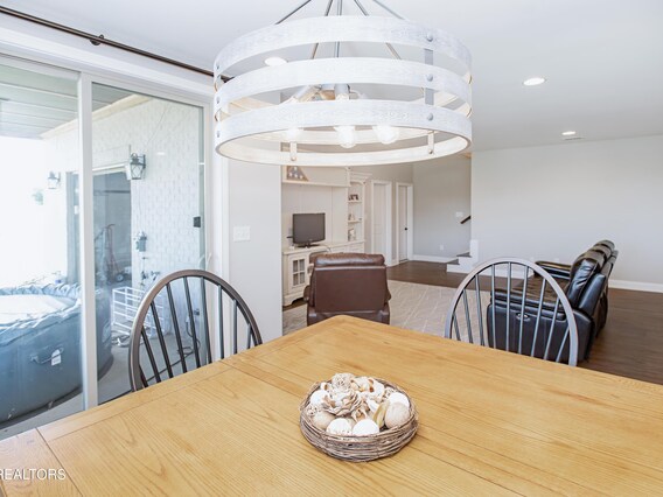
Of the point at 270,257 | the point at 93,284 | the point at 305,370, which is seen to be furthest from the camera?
the point at 270,257

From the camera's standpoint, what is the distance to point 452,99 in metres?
1.11

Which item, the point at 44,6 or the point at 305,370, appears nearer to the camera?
the point at 305,370

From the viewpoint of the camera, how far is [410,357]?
1389 mm

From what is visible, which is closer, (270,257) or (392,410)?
(392,410)

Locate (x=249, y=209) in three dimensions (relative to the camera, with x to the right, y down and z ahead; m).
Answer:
(-0.67, -0.32, 3.14)

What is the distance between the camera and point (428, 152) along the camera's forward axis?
51.0 inches

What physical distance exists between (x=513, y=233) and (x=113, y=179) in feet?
22.7

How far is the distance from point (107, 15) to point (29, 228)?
123cm

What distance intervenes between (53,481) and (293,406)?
21.2 inches

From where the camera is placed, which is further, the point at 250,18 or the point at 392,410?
the point at 250,18

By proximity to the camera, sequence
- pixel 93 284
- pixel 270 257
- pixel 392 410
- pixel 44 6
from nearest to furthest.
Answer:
pixel 392 410 < pixel 44 6 < pixel 93 284 < pixel 270 257

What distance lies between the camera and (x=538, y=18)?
215 cm

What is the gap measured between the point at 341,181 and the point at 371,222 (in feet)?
6.32

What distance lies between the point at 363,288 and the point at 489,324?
116 cm

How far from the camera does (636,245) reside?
619 cm

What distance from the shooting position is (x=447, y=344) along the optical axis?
151cm

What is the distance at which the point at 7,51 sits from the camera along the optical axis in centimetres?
198

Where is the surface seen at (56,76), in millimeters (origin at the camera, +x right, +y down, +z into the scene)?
(-1567, -981, 2207)

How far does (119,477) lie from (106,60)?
7.76 feet

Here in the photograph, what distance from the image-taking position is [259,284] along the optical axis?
3268mm

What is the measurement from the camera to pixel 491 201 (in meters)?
7.54

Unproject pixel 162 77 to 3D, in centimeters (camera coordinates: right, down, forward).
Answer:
(-113, -114, 258)
